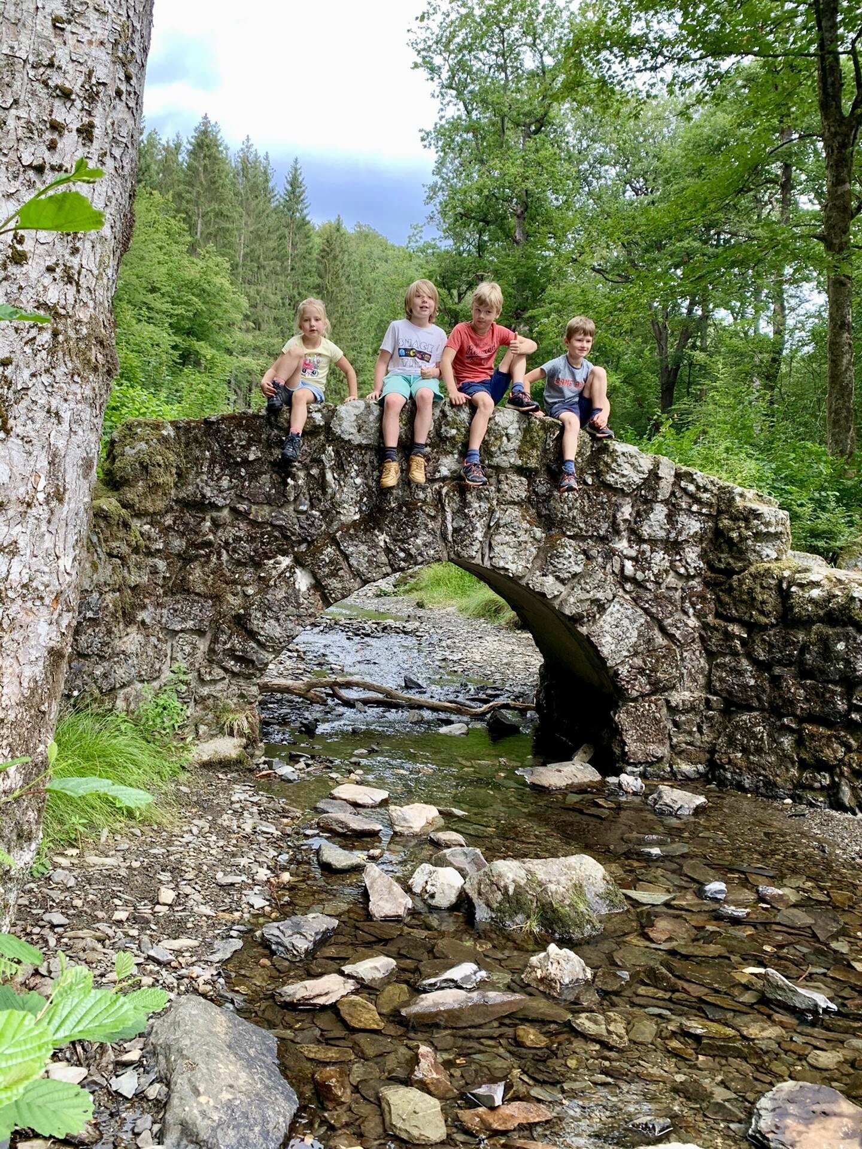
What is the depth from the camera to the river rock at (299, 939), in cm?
304.9
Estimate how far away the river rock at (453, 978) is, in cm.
287.9
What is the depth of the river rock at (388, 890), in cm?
340.0
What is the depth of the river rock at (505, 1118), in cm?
219.3
